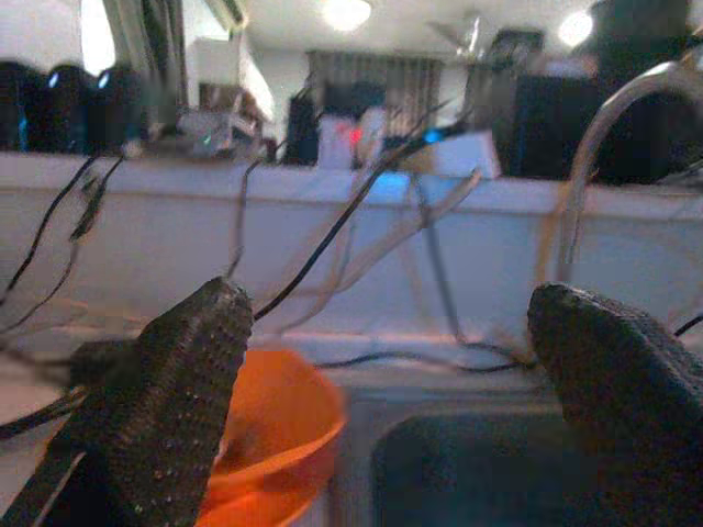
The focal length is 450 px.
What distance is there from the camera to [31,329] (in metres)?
0.514

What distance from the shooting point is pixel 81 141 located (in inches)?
21.21

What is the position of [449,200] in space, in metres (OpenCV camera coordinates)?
(0.107, -0.070, 0.493)

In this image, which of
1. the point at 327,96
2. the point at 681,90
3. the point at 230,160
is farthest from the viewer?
the point at 327,96

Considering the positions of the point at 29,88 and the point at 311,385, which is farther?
the point at 29,88

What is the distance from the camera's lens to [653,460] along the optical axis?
0.209 feet

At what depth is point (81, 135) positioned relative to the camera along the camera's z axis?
1.765 ft

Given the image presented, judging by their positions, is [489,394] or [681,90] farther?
[489,394]

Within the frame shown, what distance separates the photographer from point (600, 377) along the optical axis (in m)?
0.076

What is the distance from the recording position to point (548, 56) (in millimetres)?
594

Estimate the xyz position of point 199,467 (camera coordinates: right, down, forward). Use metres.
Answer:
(-0.025, 0.033, 0.072)

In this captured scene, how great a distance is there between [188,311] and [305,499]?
267mm

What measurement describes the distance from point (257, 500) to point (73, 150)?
47.4 cm

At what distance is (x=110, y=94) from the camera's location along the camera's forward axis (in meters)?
0.525

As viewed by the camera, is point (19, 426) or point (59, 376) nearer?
point (19, 426)

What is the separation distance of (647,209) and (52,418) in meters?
0.652

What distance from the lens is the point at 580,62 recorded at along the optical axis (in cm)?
59.2

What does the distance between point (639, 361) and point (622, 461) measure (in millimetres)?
16

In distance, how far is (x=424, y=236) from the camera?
0.510 meters

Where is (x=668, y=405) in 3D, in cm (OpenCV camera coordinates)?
(4.5, 2.0, 6.3)

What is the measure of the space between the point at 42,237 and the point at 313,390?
0.360 m

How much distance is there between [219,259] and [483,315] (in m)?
0.319

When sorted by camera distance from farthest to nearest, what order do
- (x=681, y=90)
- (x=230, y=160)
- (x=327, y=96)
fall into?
(x=327, y=96)
(x=230, y=160)
(x=681, y=90)
